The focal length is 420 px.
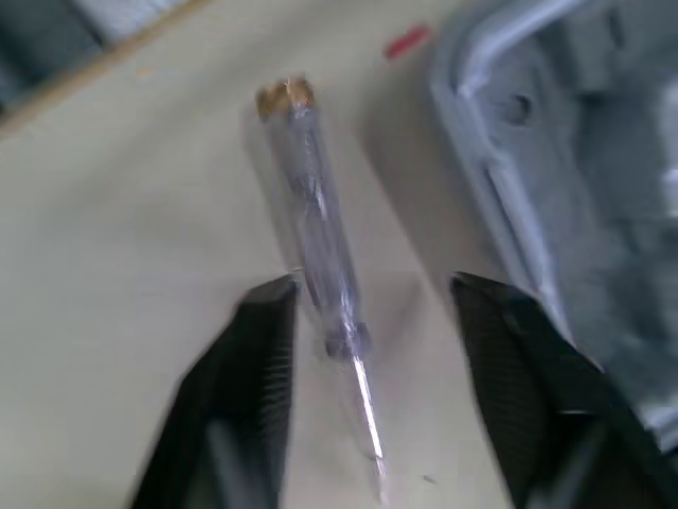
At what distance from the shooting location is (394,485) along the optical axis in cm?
13.2

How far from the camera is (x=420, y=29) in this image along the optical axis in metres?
0.092

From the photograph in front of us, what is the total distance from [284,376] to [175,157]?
56 mm

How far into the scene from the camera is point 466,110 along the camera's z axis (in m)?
0.082

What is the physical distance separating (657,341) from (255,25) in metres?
0.134

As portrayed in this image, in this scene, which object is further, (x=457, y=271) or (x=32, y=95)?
(x=457, y=271)

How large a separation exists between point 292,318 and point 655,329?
10.2 cm

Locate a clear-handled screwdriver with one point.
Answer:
(310, 228)

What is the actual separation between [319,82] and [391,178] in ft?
0.093

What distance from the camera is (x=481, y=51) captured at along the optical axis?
74mm

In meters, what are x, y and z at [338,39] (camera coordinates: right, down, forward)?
(0.000, -0.049, 0.092)

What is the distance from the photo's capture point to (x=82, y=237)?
99 millimetres

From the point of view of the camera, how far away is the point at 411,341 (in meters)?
0.119

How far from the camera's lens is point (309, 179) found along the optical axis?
10.6 cm

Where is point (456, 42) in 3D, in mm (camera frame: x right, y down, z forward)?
(23, -42, 80)

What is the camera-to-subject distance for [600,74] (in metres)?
0.094
